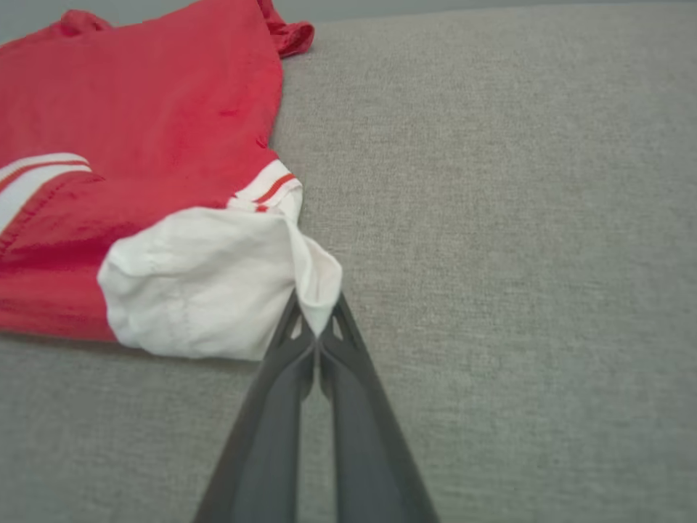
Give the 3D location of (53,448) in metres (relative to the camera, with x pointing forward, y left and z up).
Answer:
(0.123, 0.115, -0.074)

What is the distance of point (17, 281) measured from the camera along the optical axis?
12.8 cm

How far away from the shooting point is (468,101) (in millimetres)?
206

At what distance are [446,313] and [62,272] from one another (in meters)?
0.156

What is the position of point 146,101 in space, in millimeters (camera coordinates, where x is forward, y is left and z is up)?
(215, 131, 104)

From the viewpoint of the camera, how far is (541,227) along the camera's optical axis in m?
0.161

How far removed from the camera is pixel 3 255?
125 millimetres

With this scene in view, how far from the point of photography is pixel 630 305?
0.144 m

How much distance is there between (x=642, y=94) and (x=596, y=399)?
174 mm

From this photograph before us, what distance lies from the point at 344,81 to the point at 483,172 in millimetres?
108

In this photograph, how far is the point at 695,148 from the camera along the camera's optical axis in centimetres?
18.3

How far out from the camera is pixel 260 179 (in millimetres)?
170

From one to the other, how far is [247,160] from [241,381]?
110mm

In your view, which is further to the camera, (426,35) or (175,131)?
(426,35)

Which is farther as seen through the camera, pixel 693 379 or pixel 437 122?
pixel 437 122

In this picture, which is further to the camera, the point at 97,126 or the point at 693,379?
the point at 97,126

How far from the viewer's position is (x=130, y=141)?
0.198 metres

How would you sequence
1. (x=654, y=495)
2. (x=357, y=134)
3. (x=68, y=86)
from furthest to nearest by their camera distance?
1. (x=68, y=86)
2. (x=357, y=134)
3. (x=654, y=495)

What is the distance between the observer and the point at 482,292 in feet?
0.483

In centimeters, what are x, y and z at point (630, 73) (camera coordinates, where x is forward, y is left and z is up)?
(21.6, -16.0, 10.7)

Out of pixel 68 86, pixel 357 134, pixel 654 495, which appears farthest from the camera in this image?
pixel 68 86

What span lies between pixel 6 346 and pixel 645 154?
312mm

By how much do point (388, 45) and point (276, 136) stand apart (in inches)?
4.60
